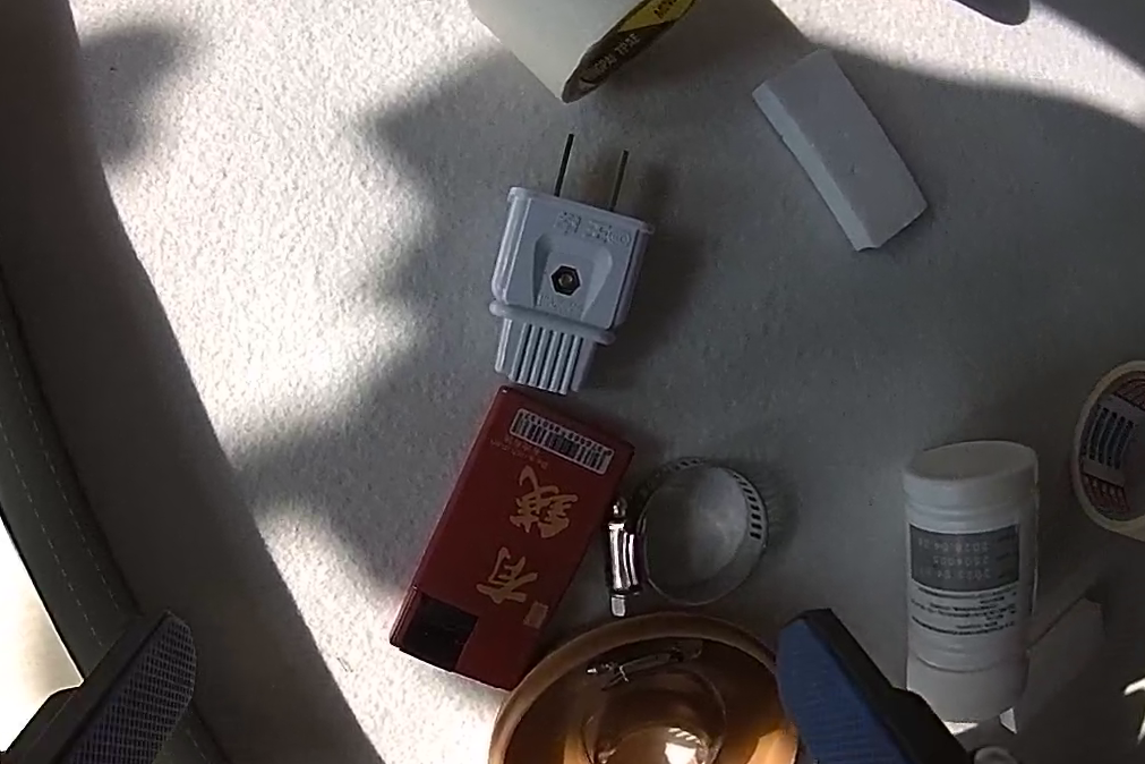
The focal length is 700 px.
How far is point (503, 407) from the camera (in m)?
0.17
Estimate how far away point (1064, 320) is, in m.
0.17
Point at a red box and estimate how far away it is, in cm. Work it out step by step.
Position in the image: (510, 535)
Endpoints: (443, 507), (578, 569)
Apparent size = √((578 - 443)² + (569 - 507)²) = 149 px
Real size ≈ 3.8 cm
Depth = focal length · real size / apparent size = 700 · 3.8 / 149 = 17.9 cm
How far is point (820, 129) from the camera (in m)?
0.16
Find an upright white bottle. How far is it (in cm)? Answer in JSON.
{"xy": [970, 575], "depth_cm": 14.2}
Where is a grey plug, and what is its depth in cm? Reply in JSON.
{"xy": [569, 279], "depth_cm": 16.1}
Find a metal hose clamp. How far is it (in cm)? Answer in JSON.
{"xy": [688, 535], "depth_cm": 17.9}
